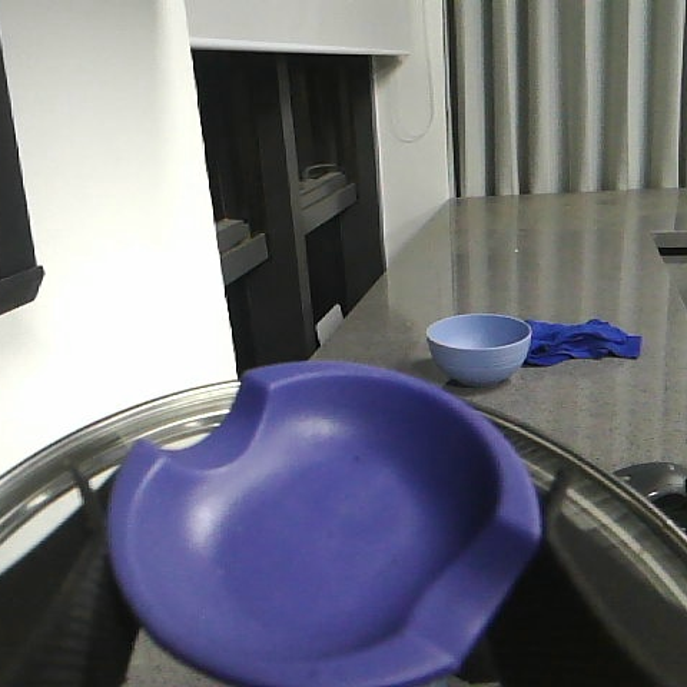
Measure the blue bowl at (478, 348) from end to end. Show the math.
True size: about 13.4 cm
Endpoints: (430, 350), (530, 350)
Size in the image = 530 - 430 = 100 px
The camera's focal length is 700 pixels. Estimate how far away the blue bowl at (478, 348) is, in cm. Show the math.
Depth = focal length * true size / size in the image = 700 * 13.4 / 100 = 93.8 cm
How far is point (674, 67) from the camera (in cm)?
221.1
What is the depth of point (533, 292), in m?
1.377
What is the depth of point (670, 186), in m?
2.335
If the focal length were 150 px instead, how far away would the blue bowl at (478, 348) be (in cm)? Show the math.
Depth = focal length * true size / size in the image = 150 * 13.4 / 100 = 20.1 cm
